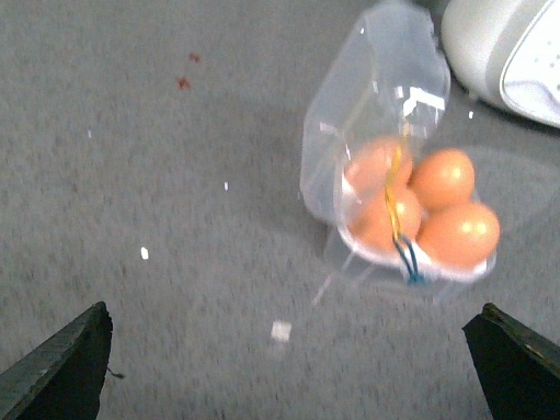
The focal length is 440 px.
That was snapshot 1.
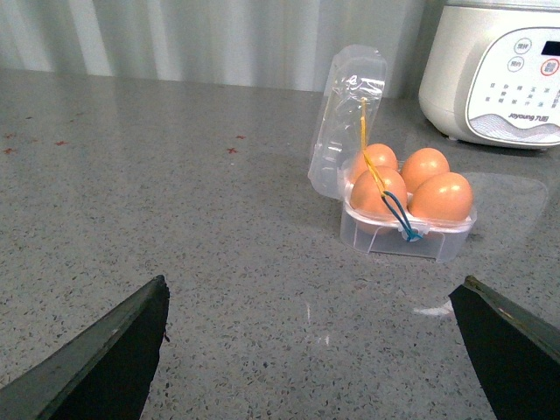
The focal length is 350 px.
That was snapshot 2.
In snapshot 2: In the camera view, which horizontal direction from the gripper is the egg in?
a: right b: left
a
